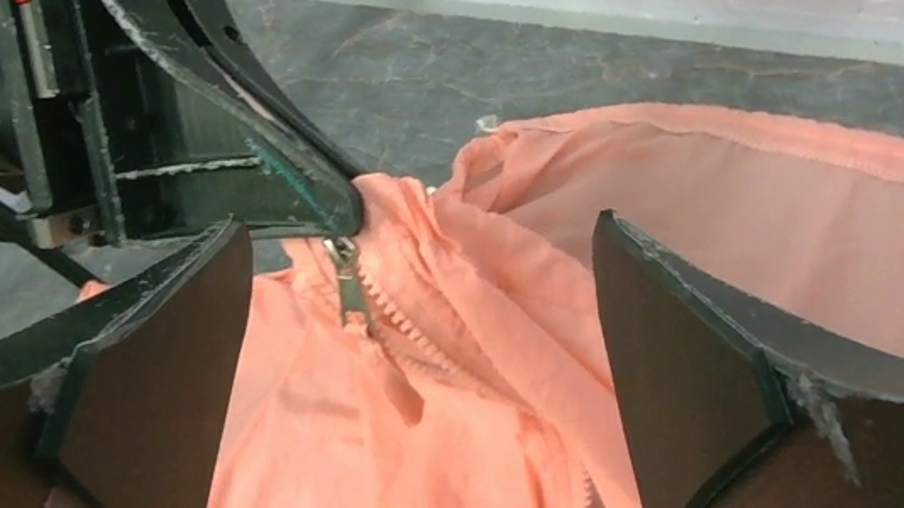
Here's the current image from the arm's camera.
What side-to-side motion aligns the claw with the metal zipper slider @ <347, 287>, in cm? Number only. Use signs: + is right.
-2.3
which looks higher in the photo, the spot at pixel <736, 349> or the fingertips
the fingertips
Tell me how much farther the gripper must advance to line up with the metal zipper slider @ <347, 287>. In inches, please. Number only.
1.0
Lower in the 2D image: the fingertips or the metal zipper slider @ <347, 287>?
the metal zipper slider @ <347, 287>
